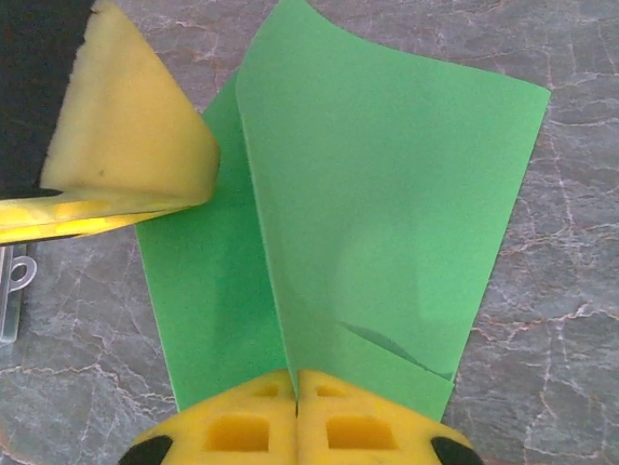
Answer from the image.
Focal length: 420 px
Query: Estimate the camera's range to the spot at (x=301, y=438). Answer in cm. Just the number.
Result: 6.3
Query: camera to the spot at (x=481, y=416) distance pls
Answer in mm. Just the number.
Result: 109
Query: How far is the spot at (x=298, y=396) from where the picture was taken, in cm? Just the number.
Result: 7.7
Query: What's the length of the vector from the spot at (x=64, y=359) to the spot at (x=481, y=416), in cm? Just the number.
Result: 14.6
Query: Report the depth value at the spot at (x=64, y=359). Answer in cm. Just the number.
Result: 15.7
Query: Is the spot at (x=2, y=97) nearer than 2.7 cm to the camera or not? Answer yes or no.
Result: No
